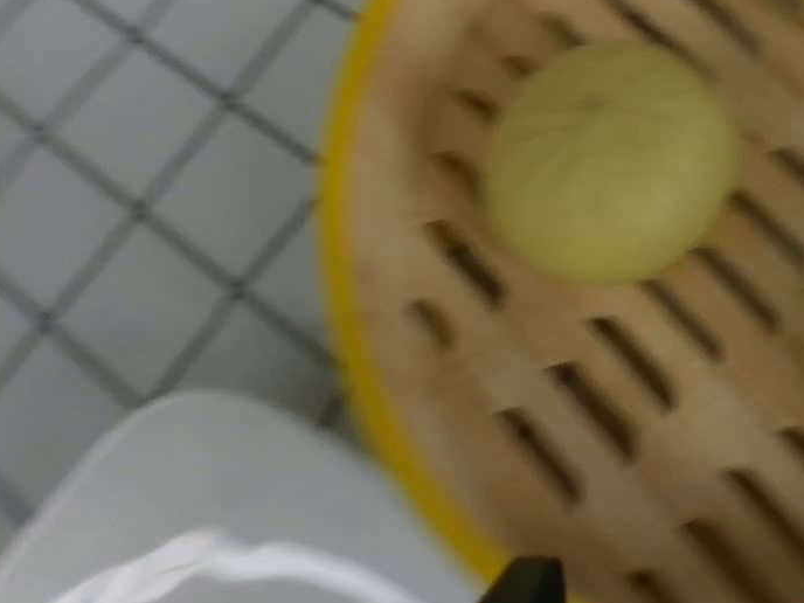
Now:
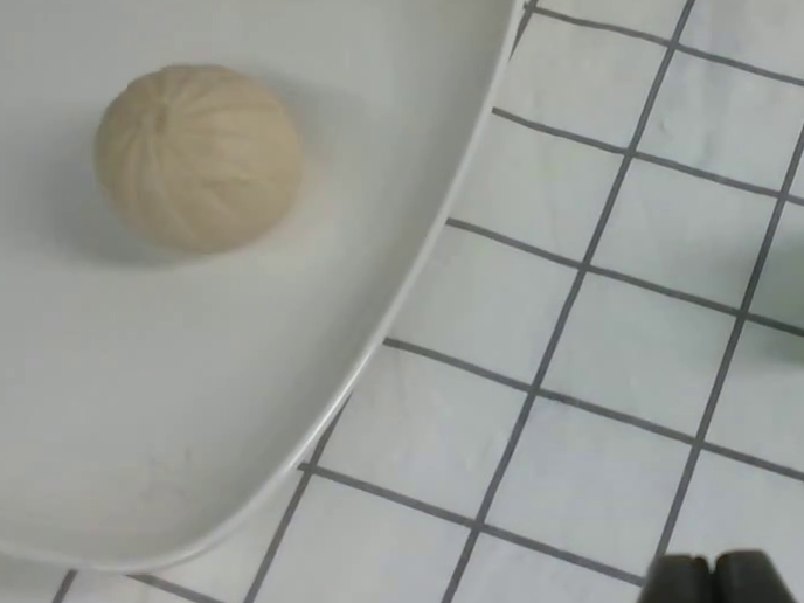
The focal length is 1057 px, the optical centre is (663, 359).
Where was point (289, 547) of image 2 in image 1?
out of view
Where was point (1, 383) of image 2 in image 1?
out of view
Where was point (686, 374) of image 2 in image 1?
out of view
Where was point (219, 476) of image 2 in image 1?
out of view
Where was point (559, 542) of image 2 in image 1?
out of view
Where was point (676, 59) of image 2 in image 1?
out of view
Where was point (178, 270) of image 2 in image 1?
out of view
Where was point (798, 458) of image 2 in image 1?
out of view
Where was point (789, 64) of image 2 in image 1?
out of view
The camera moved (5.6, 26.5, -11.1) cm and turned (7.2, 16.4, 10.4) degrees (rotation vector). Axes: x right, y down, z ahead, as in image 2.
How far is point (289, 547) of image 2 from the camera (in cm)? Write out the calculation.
Same point in image 1: out of view, so can't triangulate
Depth ≈ 27.7 cm
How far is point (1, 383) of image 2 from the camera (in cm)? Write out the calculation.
Same point in image 1: out of view, so can't triangulate
Depth ≈ 28.6 cm
